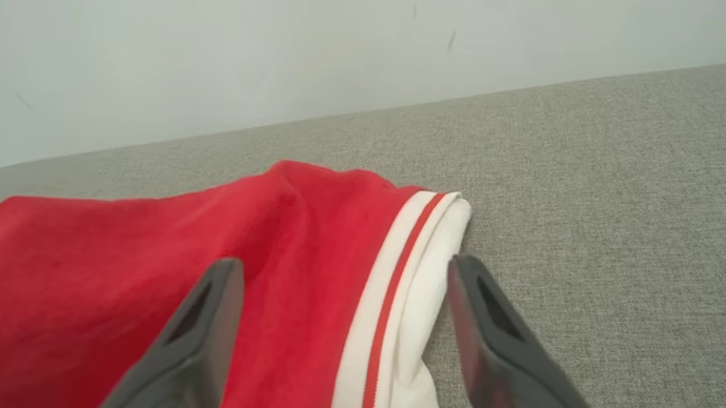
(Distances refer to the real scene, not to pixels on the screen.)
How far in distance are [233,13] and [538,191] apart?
409 mm

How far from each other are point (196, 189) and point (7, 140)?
52.4cm

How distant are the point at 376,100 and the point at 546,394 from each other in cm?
51.1

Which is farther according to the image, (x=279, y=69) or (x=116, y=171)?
(x=279, y=69)

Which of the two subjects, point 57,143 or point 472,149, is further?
point 57,143

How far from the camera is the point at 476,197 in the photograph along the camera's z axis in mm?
265

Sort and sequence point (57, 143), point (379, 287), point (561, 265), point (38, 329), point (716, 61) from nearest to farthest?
point (38, 329)
point (379, 287)
point (561, 265)
point (716, 61)
point (57, 143)

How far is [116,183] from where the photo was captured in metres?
0.384

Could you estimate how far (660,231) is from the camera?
217 millimetres

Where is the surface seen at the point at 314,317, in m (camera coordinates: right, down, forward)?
(-0.018, 0.042, 0.189)

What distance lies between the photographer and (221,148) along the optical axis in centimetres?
40.4

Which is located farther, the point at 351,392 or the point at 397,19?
the point at 397,19

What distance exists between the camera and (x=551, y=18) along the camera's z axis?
0.488m

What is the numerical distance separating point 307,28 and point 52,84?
0.343 metres

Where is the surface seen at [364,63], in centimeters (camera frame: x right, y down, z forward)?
(0.2, -14.7, 54.6)

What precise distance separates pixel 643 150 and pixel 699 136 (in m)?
0.032

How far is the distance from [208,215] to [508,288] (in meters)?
0.122

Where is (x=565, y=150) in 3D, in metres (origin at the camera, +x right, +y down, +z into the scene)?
(0.111, -0.029, 0.284)

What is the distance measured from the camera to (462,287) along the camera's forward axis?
9.7cm

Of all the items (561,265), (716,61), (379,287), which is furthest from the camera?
(716,61)

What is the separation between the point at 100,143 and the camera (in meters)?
0.668

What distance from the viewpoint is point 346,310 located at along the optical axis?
0.609 ft

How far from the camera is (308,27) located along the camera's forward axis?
53.6 centimetres
